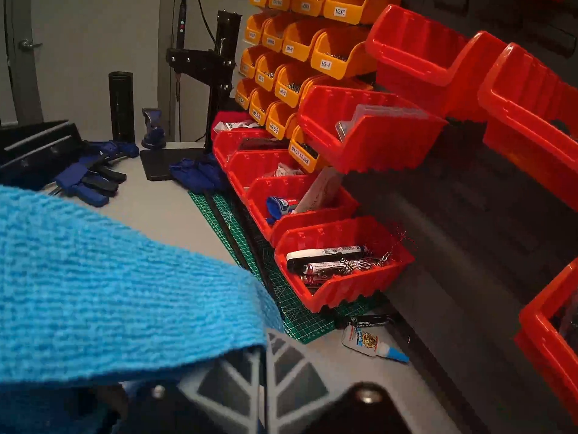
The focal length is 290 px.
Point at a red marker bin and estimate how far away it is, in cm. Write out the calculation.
Pixel: (353, 231)
Edge pixels: (285, 277), (400, 240)
Span in the image = √((400 - 285)² + (277 - 240)²) = 121 px
Physical span ≈ 17.4 cm
Depth = focal length × physical span / span in the image = 290 × 17.4 / 121 = 41.7 cm
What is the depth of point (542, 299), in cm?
15.5
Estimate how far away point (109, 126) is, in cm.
210.7
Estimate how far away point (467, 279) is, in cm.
34.4
